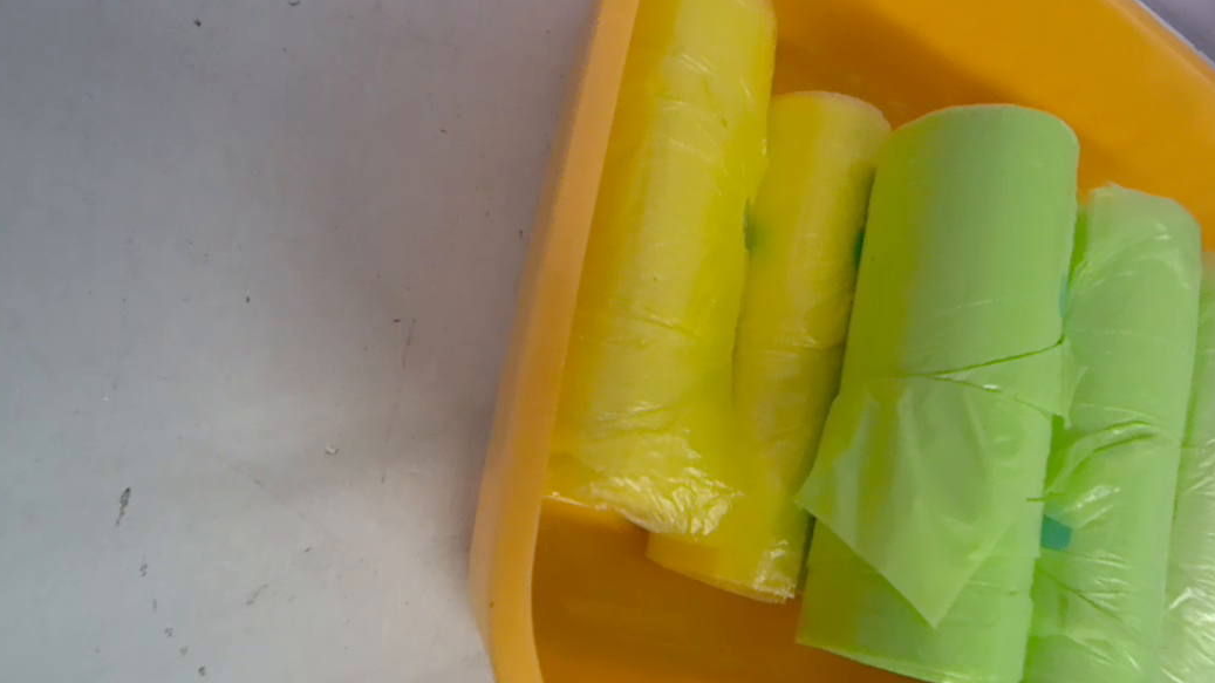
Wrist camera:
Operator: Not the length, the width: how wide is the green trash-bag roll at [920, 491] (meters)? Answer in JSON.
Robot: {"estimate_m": 0.049}
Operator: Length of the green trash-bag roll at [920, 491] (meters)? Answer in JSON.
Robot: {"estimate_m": 0.125}
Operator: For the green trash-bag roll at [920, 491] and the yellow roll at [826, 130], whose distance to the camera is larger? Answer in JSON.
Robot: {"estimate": "yellow roll"}
